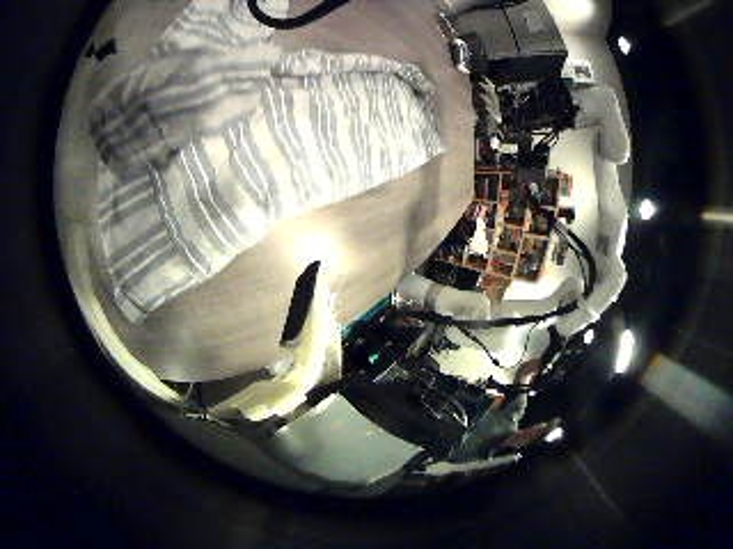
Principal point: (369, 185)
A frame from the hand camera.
Question: Give me the range from the camera to the point at (x=230, y=275).
Answer: The camera's distance to the point at (x=230, y=275) comes out to 168 mm.

Question: Which is closer to where the photo was taken from, the point at (x=340, y=314) or the point at (x=495, y=229)?
Answer: Comparing the point at (x=340, y=314) with the point at (x=495, y=229), the nearer to the camera is the point at (x=340, y=314).

Question: If I drew a straight line from the point at (x=495, y=229) to the point at (x=367, y=332), how long would it be?
Answer: The point at (x=495, y=229) and the point at (x=367, y=332) are 2253 mm apart.

Question: Which sits in front relative to the camera, the point at (x=282, y=280) or the point at (x=367, y=332)?
Answer: Looking at the point at (x=282, y=280) and the point at (x=367, y=332), the camera sits closer to the point at (x=282, y=280).

